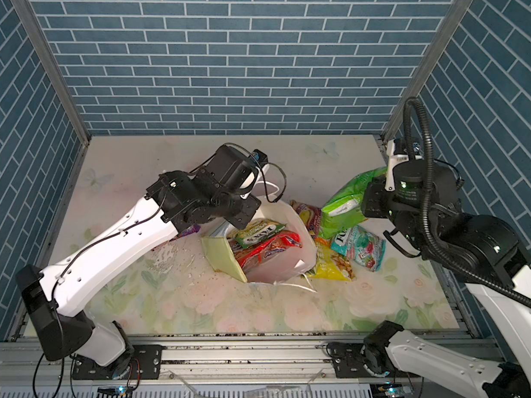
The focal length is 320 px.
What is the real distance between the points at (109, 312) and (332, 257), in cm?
62.3
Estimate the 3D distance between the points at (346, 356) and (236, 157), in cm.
60.5
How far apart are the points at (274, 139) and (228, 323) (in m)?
0.696
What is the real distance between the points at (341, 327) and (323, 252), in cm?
19.0
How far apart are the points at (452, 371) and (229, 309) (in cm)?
47.9
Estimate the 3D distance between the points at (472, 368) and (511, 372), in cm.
4.9
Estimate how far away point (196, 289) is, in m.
0.865
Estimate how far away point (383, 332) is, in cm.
68.6
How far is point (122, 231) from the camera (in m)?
0.435
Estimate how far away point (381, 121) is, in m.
1.231
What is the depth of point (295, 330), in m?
0.808
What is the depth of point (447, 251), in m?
0.398
